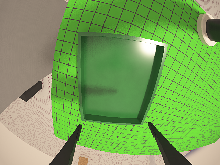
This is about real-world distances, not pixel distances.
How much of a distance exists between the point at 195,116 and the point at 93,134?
41.1 centimetres

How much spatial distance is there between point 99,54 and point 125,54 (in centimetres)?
5.1

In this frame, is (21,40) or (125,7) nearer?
(125,7)

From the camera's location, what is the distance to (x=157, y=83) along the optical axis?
18.8cm

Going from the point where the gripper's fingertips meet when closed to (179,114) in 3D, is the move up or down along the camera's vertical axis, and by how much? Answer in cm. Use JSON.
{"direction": "down", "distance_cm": 5.0}

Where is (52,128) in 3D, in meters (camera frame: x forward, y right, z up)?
(1.661, -1.237, -0.973)

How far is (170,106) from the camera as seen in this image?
24.4cm

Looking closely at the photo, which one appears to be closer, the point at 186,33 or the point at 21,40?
the point at 186,33

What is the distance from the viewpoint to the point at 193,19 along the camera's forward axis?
138mm

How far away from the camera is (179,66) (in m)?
0.193

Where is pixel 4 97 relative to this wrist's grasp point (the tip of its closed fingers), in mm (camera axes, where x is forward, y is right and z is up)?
(167, -564, -19)

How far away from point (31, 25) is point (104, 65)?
52.2 cm

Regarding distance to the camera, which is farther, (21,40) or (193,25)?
(21,40)

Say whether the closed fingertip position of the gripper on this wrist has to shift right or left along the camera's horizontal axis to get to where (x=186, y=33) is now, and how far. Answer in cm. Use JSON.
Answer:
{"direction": "right", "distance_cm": 17.1}

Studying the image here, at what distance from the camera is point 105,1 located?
14.4cm

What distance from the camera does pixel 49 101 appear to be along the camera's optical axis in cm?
134.1

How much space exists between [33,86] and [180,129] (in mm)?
1522

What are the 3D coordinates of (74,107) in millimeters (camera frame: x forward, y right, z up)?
(255, -100, -71)

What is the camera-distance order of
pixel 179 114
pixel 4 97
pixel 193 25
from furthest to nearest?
pixel 4 97
pixel 179 114
pixel 193 25

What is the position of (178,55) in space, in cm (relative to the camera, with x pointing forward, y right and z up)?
(18.2, 16.1, 6.2)

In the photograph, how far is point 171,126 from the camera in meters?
0.284

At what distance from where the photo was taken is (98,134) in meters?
0.304

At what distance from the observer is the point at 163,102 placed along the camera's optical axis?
23.8 centimetres

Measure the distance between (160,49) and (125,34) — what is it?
7.7 cm

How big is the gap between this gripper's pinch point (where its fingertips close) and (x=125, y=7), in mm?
208

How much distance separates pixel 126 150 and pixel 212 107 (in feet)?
1.494

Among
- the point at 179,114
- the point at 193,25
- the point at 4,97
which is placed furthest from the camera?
the point at 4,97
